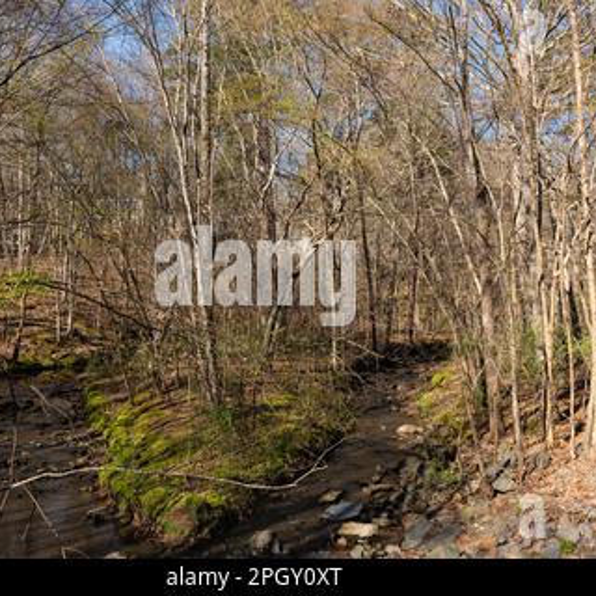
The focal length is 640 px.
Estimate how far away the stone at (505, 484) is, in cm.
741.6
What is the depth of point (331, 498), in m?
8.082
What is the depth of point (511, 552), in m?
6.121
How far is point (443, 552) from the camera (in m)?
6.293
